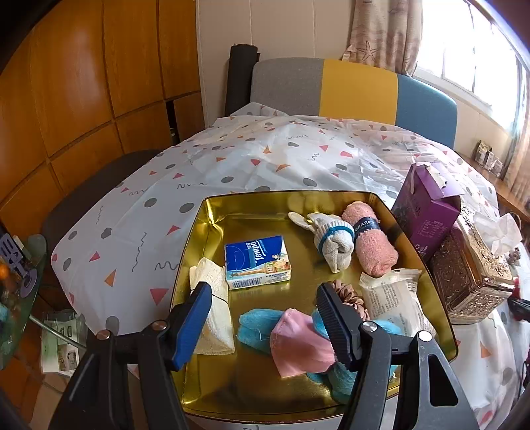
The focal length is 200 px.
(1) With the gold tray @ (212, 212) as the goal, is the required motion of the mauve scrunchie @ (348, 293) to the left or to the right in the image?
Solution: Left.
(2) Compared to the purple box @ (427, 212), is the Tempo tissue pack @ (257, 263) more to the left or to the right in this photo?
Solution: Left.
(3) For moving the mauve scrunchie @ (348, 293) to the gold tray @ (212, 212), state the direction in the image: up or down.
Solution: Up.
